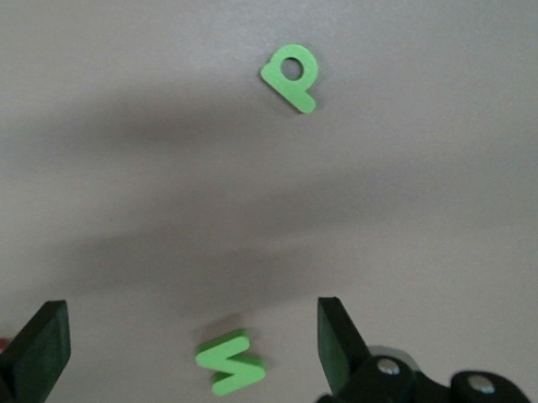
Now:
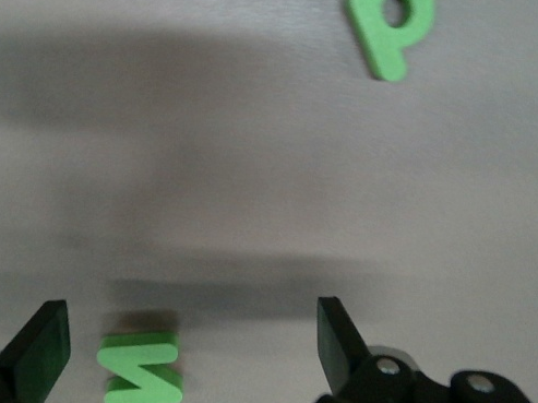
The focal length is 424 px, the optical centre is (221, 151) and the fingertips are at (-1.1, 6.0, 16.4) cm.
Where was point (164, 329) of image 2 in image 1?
[235, 328]
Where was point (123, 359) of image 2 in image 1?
[214, 357]
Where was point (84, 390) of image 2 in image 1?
[198, 389]
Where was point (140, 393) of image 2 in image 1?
[235, 378]
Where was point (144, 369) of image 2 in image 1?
[231, 360]
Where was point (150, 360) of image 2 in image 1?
[232, 352]
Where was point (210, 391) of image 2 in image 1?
[284, 364]
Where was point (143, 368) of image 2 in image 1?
[230, 360]
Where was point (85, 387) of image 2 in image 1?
[198, 386]
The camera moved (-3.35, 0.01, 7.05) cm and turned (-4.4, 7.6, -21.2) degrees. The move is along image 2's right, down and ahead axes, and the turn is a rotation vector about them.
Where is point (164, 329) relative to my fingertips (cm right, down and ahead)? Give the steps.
Match in image 1: (235, 328)
Lens distortion: small
Corrected for the turn = (235, 328) rotated by (4.4, -7.6, 21.2) degrees = (122, 277)
Disparity in y = 277 - 329 = -52 px
Pixels from centre = 277 - 151 = 126 px
Depth = (focal length * move down - pixels from centre * move ahead) / disparity = (424 * 0.01 - 126 * 7.05) / (-52) = (4.24 - 888.3) / (-52) = -884.06 / (-52) = 17.0 cm
Right of the camera = (x - centre x) * depth / focal length = (164 - 221) * 17.0 / 424 = -2.3 cm
Down from the camera = (y - centre y) * depth / focal length = (329 - 151) * 17.0 / 424 = 7.1 cm
Offset = (right, down, depth) - fingertips = (-2.3, 7.1, 17.0) - (-1.1, 6.0, 16.4) = (-1.2, 1.1, 0.6) cm
Is that point where the fingertips would close? maybe
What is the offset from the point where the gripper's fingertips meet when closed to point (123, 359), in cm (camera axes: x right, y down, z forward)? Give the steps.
Match in image 1: (214, 357)
Lens distortion: small
Corrected for the turn = (214, 357) rotated by (4.4, -7.6, 21.2) degrees = (92, 296)
Disparity in y = 296 - 359 = -63 px
Pixels from centre = 296 - 151 = 145 px
Depth = (focal length * move down - pixels from centre * move ahead) / disparity = (424 * 0.01 - 145 * 7.05) / (-63) = (4.24 - 1022.25) / (-63) = -1018.01 / (-63) = 16.2 cm
Right of the camera = (x - centre x) * depth / focal length = (123 - 221) * 16.2 / 424 = -3.7 cm
Down from the camera = (y - centre y) * depth / focal length = (359 - 151) * 16.2 / 424 = 7.9 cm
Offset = (right, down, depth) - fingertips = (-3.7, 7.9, 16.2) - (-1.1, 6.0, 16.4) = (-2.6, 1.9, -0.2) cm
Is that point where the fingertips would close? no
